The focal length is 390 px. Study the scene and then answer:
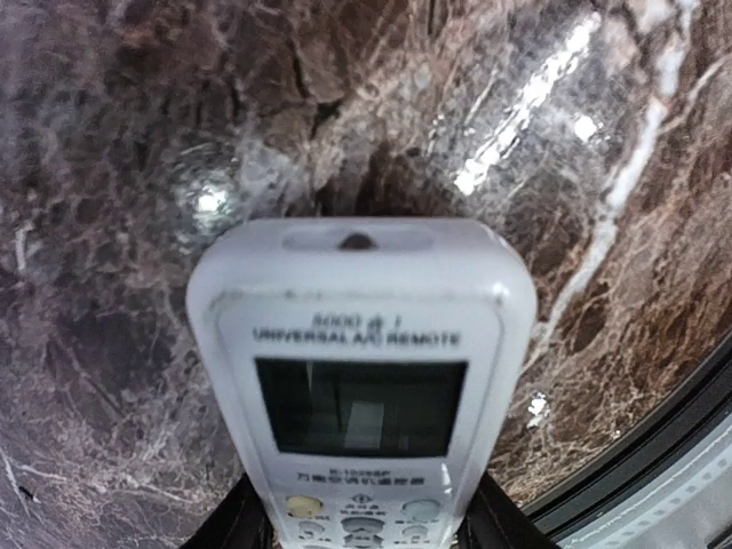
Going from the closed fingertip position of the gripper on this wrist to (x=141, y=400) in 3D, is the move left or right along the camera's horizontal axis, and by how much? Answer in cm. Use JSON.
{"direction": "left", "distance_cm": 6.1}

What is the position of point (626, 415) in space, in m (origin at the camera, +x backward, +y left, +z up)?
(-0.099, -0.086, -0.044)

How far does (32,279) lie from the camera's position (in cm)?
7.3

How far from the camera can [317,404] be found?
0.059 m

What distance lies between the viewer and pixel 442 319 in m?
0.051

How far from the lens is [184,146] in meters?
0.061

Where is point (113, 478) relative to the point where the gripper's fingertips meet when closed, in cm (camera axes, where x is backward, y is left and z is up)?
(-2.2, 9.4, -2.2)

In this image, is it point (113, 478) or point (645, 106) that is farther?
point (113, 478)

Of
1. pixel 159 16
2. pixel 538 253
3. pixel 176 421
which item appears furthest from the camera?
pixel 176 421

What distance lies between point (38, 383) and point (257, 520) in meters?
0.081

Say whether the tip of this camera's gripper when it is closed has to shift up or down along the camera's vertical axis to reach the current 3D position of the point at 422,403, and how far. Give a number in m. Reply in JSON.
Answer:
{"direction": "up", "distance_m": 0.034}

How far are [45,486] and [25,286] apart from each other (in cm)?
12.9

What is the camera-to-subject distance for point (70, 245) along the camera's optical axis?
0.069 meters

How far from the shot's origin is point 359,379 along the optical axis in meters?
0.056

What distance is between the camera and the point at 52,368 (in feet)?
0.287

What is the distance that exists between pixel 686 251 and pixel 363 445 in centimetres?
8.6

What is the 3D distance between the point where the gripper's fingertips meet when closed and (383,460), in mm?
34

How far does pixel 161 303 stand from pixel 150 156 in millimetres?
31

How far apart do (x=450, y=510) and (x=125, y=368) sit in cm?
8.5

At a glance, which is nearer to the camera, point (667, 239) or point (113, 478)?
point (667, 239)

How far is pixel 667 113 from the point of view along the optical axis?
5.6 cm

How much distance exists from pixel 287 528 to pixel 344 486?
0.089ft

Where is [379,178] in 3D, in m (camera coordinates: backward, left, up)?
(-0.065, -0.004, 0.016)

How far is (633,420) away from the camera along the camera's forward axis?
0.100m

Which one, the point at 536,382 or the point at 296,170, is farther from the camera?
the point at 536,382

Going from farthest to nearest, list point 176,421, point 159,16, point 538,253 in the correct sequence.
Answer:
point 176,421 → point 538,253 → point 159,16

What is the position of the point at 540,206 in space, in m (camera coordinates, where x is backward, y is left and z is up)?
(-0.067, -0.034, 0.013)
